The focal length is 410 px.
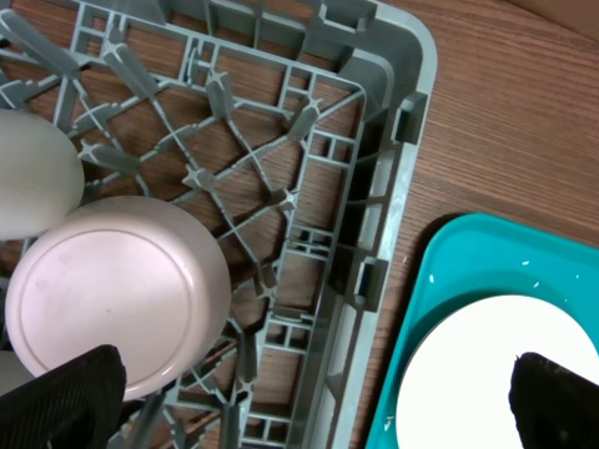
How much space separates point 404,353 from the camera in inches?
12.92

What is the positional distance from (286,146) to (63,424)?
24.8cm

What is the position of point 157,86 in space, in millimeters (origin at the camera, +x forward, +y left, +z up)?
(279, 96, 93)

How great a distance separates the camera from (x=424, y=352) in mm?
317

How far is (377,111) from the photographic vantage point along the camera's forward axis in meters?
0.278

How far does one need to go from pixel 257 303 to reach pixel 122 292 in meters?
0.114

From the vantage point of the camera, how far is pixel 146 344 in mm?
211

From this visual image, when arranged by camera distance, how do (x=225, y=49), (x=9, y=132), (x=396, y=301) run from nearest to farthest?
(x=9, y=132) < (x=225, y=49) < (x=396, y=301)

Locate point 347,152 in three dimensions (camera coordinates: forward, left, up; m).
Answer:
(0.303, -0.036, 0.054)

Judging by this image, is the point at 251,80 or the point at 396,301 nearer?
the point at 251,80

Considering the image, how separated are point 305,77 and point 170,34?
9.7cm

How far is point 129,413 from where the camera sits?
0.941 ft

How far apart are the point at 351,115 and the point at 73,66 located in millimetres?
190

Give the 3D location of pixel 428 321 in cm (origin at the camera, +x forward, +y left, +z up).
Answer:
(33.0, -10.7, -8.0)

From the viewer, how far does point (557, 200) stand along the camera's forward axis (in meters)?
0.347

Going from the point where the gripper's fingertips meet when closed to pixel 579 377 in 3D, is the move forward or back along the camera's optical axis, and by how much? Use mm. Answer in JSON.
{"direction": "back", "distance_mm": 20}

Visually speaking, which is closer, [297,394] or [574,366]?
[297,394]

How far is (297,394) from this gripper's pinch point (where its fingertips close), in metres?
0.227

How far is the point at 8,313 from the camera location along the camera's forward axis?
203 millimetres

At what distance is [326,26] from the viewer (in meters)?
0.237

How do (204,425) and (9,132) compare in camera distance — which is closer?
(9,132)

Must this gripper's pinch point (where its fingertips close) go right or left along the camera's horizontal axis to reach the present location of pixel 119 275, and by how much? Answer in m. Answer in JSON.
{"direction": "left", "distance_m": 0.094}

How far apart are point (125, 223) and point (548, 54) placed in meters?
0.365

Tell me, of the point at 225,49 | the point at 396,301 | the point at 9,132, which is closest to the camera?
the point at 9,132

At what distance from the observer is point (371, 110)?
29.1cm

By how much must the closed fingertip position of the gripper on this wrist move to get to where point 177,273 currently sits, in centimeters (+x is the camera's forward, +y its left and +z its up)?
(11.7, 6.6, 0.8)

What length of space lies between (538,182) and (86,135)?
0.361 m
